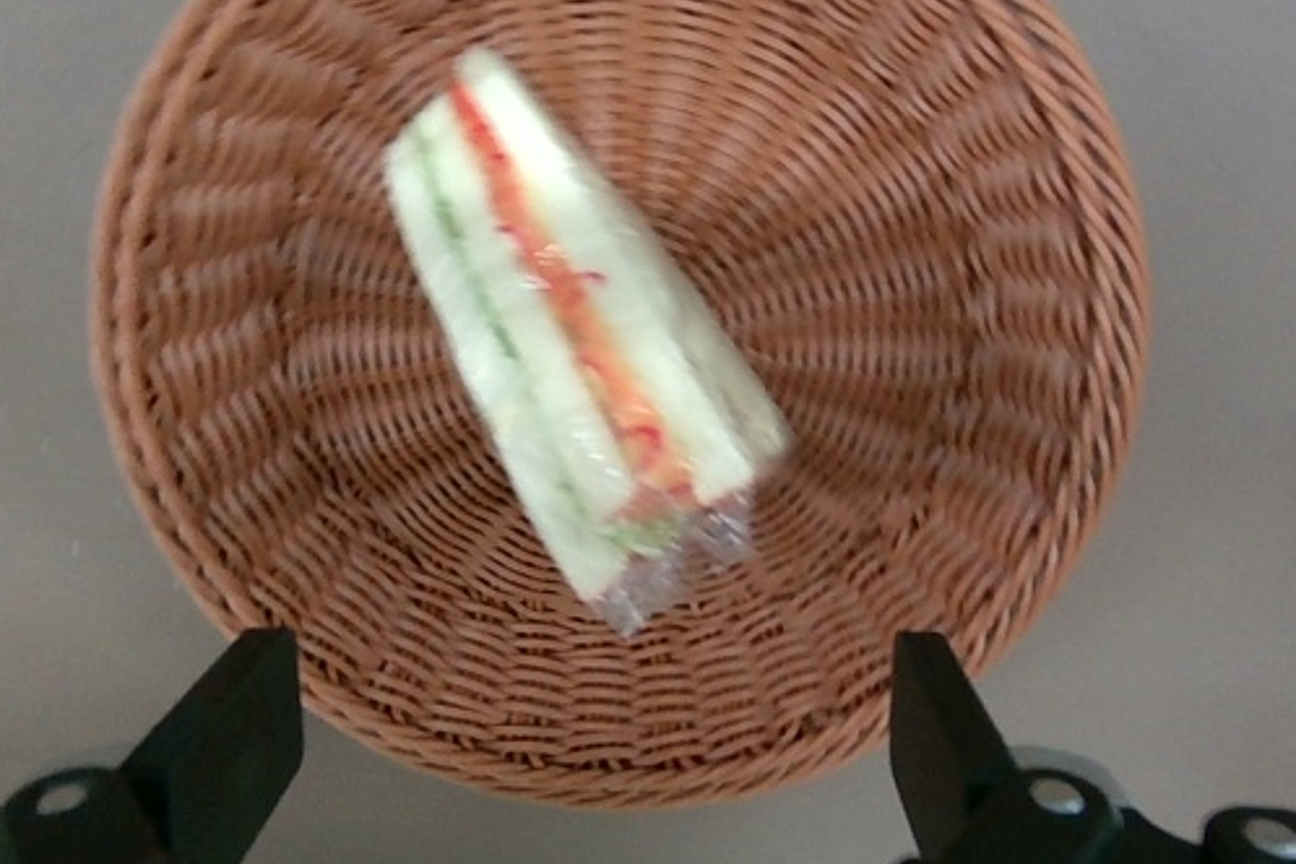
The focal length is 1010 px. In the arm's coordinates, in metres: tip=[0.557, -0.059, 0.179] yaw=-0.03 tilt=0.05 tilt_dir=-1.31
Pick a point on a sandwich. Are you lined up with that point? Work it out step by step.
Sandwich: pixel (581, 363)
Going straight down, the gripper lands at: (616, 518)
Error right in the image: about -0.008 m
Error up in the image: about 0.029 m
Image right, in the arm's axes = (cos(yaw), sin(yaw)) = (cos(-0.03), sin(-0.03)) = (1.000, -0.030)
Image up, in the arm's axes = (-sin(yaw), cos(yaw)) = (0.030, 1.000)
Move = error right * image right + error up * image up = -0.008 * (1.000, -0.030) + 0.029 * (0.030, 1.000) = (-0.007, 0.029) m
New position = tip + move = (0.557, -0.059) + (-0.007, 0.029) = (0.550, -0.030) m
Length of the move = sqrt((-0.007)^2 + 0.029^2) = 0.030 m
Lined up (within 0.02 m)? 0.030 >= 0.02, so no
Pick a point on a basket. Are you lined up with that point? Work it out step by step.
Basket: pixel (932, 206)
Going straight down, the gripper lands at: (616, 518)
Error right in the image: about 0.095 m
Error up in the image: about 0.054 m
Image right, in the arm's axes = (cos(yaw), sin(yaw)) = (cos(-0.03), sin(-0.03)) = (1.000, -0.030)
Image up, in the arm's axes = (-sin(yaw), cos(yaw)) = (0.030, 1.000)
Move = error right * image right + error up * image up = 0.095 * (1.000, -0.030) + 0.054 * (0.030, 1.000) = (0.097, 0.051) m
New position = tip + move = (0.557, -0.059) + (0.097, 0.051) = (0.654, -0.008) m
Length of the move = sqrt(0.097^2 + 0.051^2) = 0.110 m
Lined up (within 0.02 m)? 0.110 >= 0.02, so no
